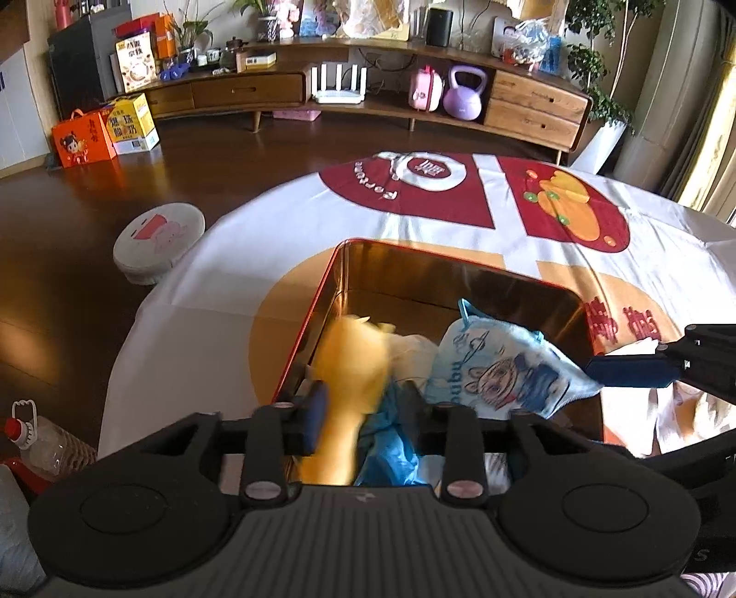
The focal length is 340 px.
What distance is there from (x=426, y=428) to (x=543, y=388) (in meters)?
0.079

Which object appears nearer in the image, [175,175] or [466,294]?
[466,294]

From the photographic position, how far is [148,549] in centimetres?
3.8

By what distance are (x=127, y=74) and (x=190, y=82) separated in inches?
17.00

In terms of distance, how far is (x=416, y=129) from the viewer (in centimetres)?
158.9

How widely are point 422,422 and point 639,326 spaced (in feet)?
1.072

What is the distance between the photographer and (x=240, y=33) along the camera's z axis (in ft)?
4.274

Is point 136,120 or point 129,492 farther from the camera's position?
point 136,120

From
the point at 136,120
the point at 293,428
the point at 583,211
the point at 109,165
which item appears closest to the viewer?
the point at 293,428

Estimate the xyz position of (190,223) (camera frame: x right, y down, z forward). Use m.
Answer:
(-0.450, -0.214, 0.791)

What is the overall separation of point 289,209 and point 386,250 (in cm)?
16.2

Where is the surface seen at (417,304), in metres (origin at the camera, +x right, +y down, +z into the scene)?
(0.042, -0.002, 0.269)

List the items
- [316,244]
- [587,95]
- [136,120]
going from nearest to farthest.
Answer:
1. [316,244]
2. [587,95]
3. [136,120]

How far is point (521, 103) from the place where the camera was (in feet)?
4.121

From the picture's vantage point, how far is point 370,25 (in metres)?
1.232

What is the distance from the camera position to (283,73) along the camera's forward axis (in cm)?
126.2

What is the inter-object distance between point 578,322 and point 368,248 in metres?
0.159

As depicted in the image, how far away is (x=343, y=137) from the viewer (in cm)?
150.9

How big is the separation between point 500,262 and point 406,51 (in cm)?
140.4

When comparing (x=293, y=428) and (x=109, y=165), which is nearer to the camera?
(x=293, y=428)

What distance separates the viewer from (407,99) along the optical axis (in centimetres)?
146.9

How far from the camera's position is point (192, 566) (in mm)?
37

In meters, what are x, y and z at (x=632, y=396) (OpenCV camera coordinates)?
(0.205, 0.069, 0.198)
